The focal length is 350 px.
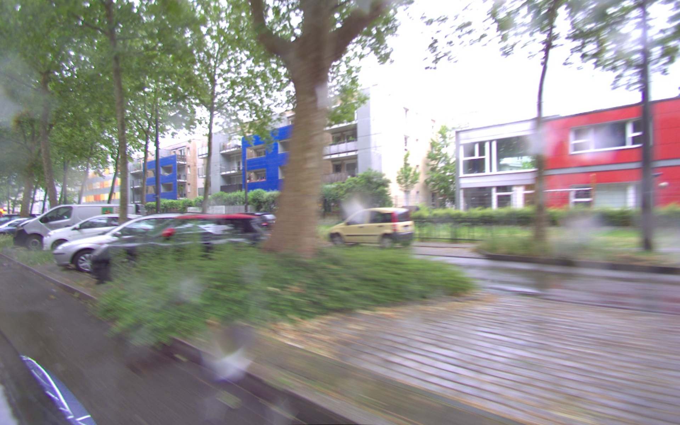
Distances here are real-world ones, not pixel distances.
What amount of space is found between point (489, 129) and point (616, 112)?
8027mm

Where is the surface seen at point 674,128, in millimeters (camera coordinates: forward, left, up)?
(18703, -17985, 4241)

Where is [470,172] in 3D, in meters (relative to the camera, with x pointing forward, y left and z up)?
(28.18, -10.79, 3.01)

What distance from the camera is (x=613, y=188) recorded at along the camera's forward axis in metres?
20.8

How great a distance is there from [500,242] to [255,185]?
113 ft

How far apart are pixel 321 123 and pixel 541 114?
7.72 metres

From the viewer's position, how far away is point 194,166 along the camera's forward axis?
54.5 meters

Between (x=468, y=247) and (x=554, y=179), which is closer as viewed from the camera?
(x=468, y=247)

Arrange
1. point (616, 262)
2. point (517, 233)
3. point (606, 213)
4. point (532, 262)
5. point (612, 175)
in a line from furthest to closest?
point (612, 175)
point (606, 213)
point (517, 233)
point (532, 262)
point (616, 262)

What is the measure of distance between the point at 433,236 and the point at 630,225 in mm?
9505

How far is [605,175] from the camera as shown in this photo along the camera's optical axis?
20808 millimetres

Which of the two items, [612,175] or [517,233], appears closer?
[517,233]

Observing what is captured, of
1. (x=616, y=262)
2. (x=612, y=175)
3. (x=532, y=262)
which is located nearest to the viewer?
(x=616, y=262)

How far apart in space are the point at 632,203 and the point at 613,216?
89 cm

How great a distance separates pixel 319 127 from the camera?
597 cm

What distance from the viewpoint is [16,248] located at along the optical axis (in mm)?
13183

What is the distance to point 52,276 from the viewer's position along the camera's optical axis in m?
7.80

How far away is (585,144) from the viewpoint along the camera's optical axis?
21.6 m

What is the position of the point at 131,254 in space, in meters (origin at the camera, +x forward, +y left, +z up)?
(7.10, 4.09, -0.84)

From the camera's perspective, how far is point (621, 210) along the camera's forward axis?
656 inches

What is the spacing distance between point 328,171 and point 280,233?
94.3 feet

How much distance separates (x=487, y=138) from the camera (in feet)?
90.1

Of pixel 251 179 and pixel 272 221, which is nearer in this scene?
pixel 272 221
